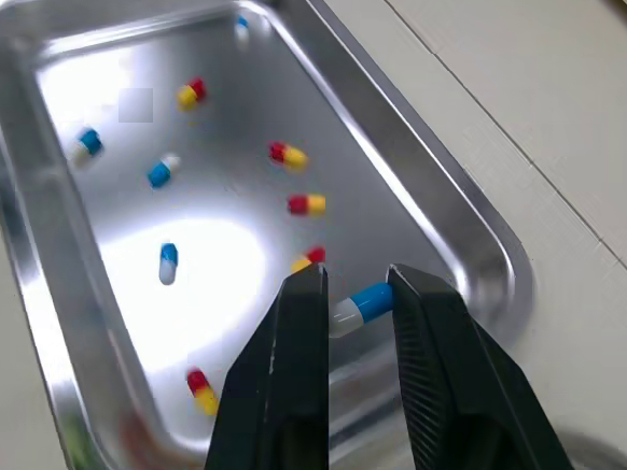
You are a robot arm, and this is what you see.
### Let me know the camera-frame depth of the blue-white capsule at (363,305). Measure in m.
0.092 m

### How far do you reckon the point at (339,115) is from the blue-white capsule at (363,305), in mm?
190 mm

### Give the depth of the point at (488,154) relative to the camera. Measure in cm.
26.2 cm

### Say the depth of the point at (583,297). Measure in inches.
8.7 in

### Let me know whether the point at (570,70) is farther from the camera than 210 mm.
yes

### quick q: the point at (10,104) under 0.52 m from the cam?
yes

